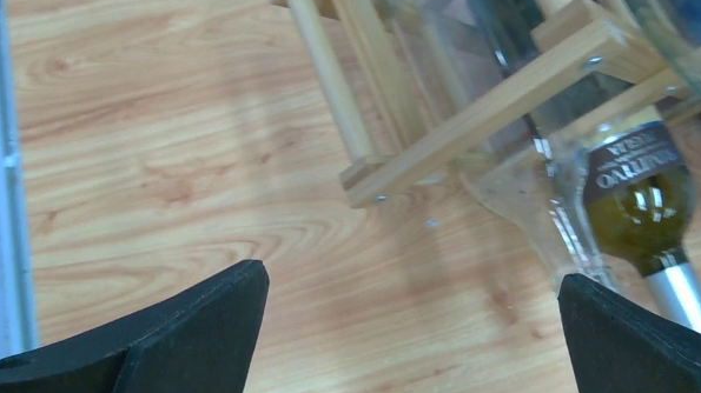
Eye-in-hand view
the green wine bottle L/R of the jaws - Right
axial distance tip to the green wine bottle - 11.3 centimetres
the wine rack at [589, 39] z distance from camera - 15.7 centimetres
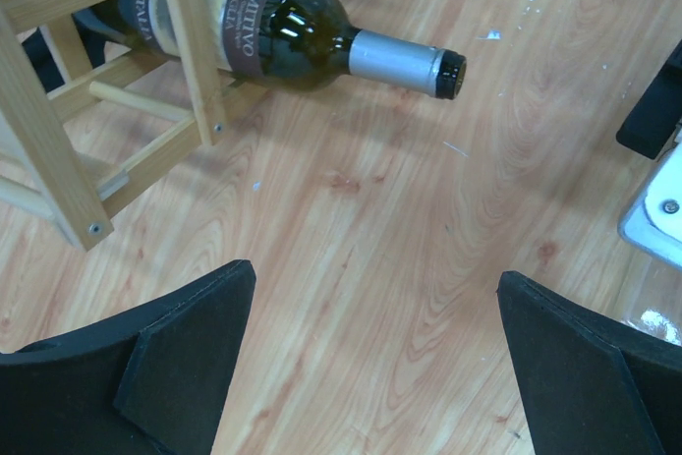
the green wine bottle L/R of the jaws - Left
axial distance tip to the green wine bottle - 16.7 centimetres
the wine rack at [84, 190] z distance from camera - 20.9 centimetres
